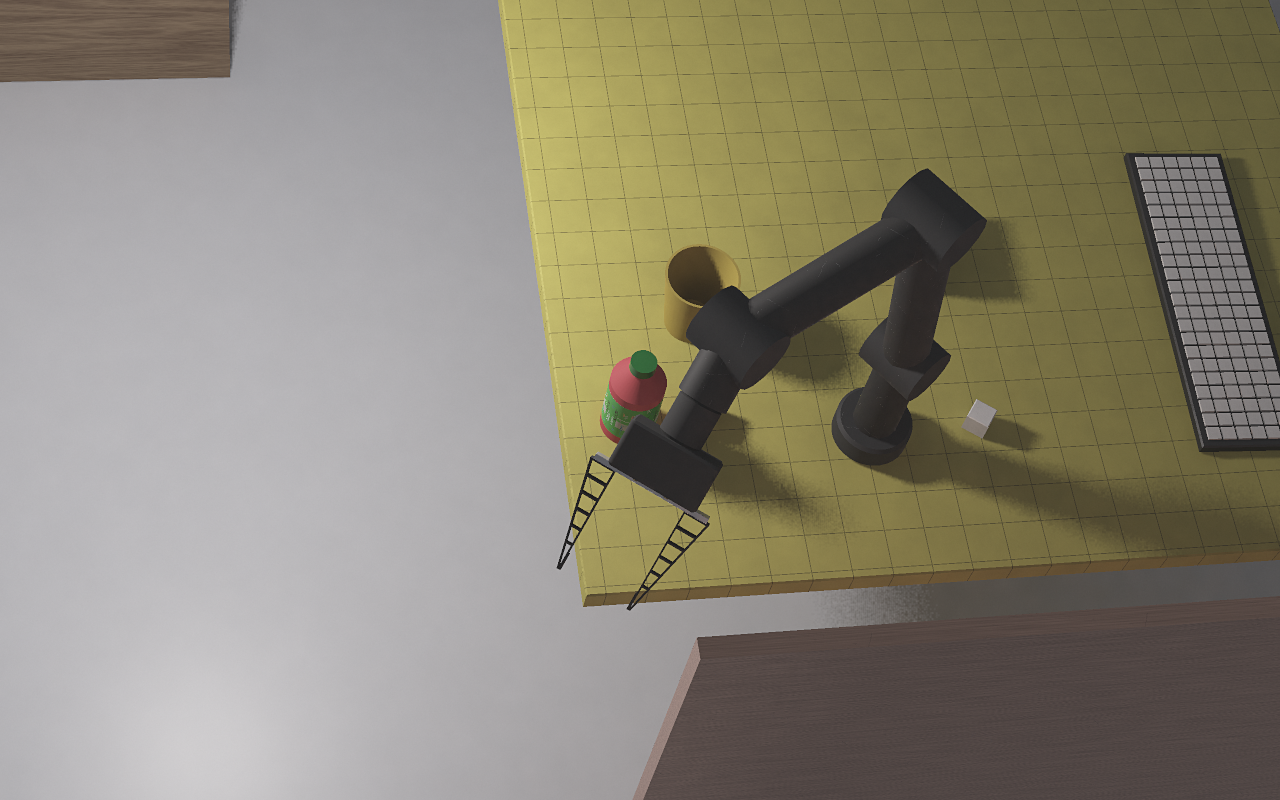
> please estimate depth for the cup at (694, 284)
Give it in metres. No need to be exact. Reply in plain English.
Looks like 2.7m.
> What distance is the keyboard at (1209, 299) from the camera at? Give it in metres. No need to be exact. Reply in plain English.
2.8m or so.
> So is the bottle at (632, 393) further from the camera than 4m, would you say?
no
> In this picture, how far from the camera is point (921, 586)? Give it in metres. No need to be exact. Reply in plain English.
The camera is 3.3m from point (921, 586).
